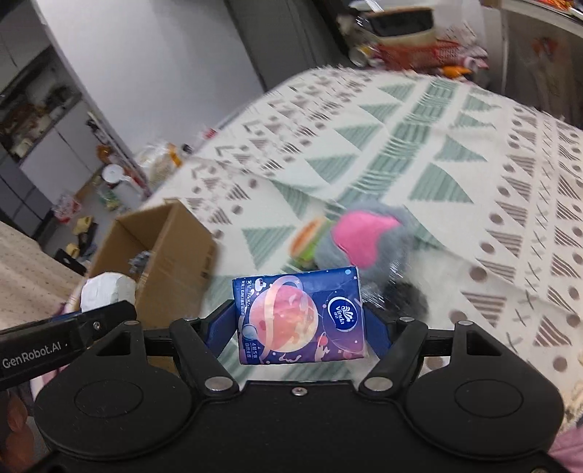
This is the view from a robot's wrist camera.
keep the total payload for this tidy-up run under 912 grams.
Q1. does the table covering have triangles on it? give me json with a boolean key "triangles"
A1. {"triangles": true}

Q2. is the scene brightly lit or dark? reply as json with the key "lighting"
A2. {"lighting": "brightly lit"}

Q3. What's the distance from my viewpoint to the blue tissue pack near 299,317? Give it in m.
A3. 0.125 meters

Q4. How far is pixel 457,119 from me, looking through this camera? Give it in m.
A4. 0.353 meters

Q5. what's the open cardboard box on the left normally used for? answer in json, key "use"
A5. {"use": "storing or carrying things"}

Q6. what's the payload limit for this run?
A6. 912 grams

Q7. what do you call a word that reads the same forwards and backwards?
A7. a palindrome

